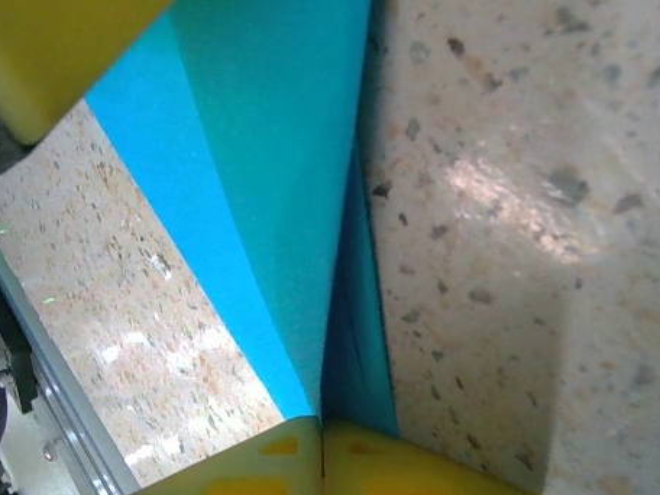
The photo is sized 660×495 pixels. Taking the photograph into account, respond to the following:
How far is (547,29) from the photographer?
48mm

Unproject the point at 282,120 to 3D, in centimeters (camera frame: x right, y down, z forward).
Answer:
(-0.5, -1.5, 6.5)

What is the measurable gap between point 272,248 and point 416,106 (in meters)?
0.027

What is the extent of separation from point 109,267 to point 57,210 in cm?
3.8

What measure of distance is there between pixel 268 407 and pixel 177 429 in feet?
0.188

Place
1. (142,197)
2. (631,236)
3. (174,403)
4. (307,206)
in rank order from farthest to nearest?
(174,403), (142,197), (307,206), (631,236)

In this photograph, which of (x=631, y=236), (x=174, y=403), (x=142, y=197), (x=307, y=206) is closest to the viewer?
(x=631, y=236)

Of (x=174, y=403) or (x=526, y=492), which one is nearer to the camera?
(x=526, y=492)

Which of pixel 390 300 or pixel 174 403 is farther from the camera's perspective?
pixel 174 403

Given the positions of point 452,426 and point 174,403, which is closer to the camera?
point 452,426

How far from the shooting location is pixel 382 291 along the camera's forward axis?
0.075 metres

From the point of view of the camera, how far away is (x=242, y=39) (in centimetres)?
6.1

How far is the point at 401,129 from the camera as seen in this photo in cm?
6.4

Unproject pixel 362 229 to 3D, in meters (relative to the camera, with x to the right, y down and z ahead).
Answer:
(0.004, -0.002, 0.072)

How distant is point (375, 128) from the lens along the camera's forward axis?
0.218 ft

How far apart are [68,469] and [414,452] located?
0.299 metres

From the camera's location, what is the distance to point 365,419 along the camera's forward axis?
0.277 feet

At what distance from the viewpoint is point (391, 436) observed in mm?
83

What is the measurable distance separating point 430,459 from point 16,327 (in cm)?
30.7

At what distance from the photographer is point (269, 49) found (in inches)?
2.41

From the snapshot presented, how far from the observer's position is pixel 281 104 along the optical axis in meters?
0.064

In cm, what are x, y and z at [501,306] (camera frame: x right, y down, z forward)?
(1.8, 0.6, 6.1)
